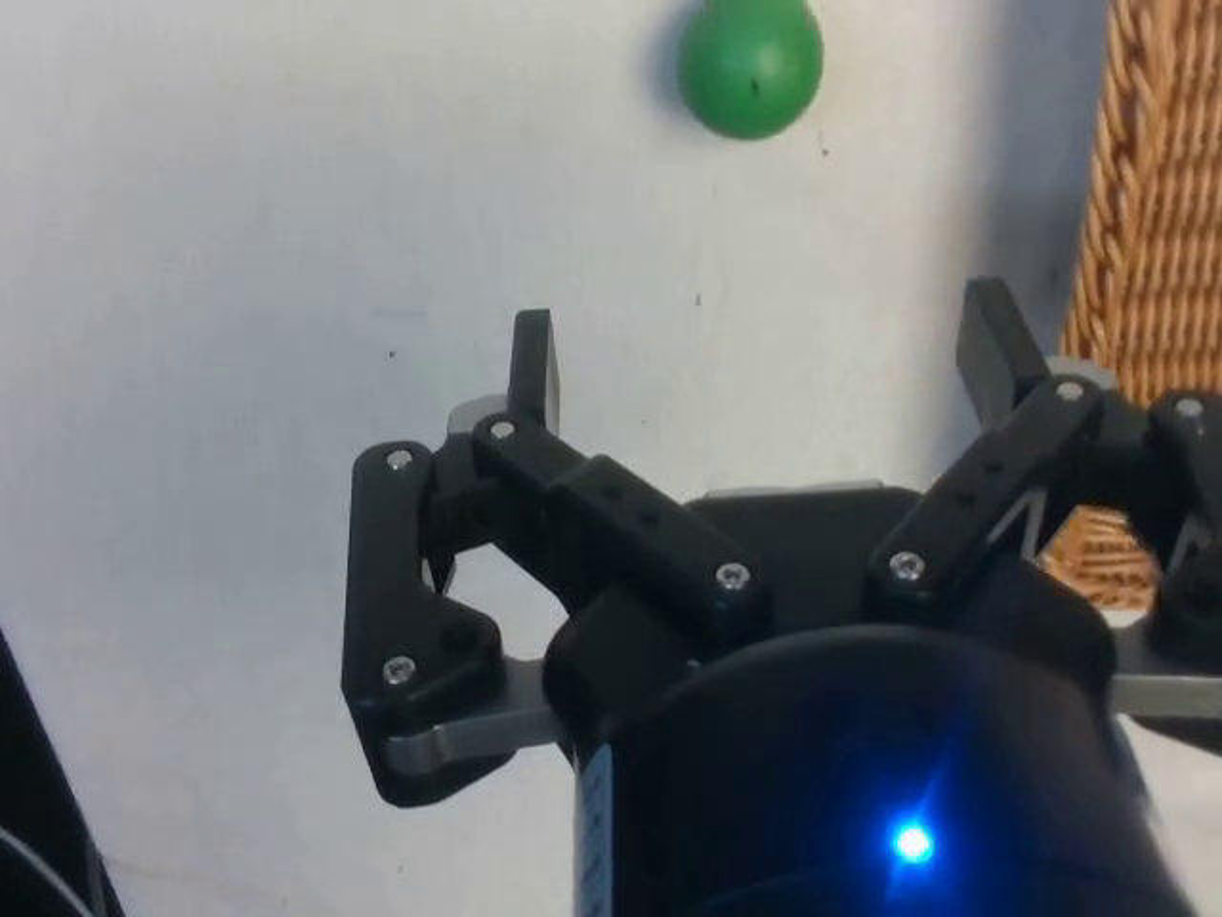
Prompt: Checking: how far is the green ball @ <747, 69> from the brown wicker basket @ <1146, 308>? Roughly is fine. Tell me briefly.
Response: roughly 18 centimetres

